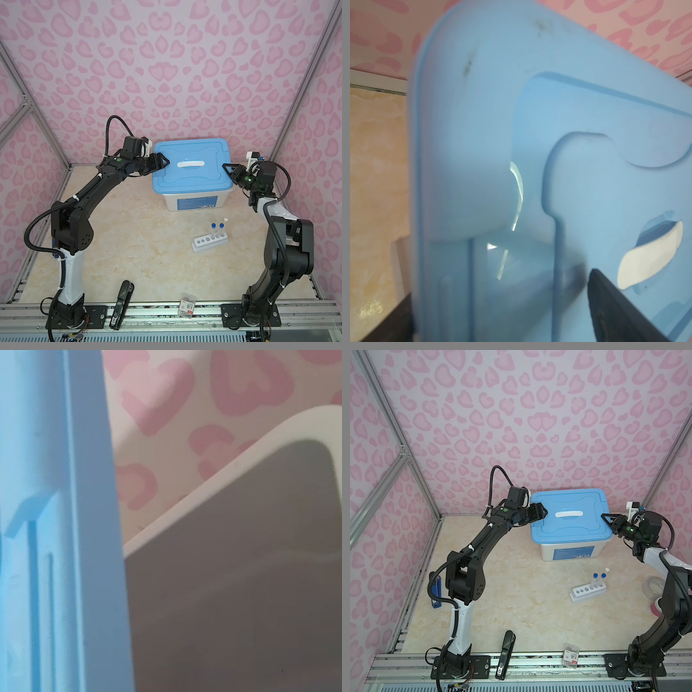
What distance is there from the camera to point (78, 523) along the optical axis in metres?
0.091

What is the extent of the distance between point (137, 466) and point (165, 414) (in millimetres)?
64

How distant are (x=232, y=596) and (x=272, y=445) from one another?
10.0cm

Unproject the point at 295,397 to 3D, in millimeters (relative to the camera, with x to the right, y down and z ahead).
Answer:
(84, -80, 356)

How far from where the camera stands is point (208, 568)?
254 mm

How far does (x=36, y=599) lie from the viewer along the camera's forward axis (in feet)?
0.292

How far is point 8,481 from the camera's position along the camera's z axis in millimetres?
104

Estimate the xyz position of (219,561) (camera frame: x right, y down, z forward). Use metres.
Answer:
(0.024, 0.022, 0.248)

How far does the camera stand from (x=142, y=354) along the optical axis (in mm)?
337

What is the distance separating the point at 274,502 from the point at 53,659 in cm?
15.4

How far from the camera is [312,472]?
0.646 feet

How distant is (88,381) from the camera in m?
0.111

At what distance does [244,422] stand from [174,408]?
56 mm

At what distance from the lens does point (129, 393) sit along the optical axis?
0.363 m

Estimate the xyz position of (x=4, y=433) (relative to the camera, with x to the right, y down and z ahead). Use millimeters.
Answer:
(-44, -22, 111)

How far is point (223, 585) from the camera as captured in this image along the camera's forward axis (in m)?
0.262
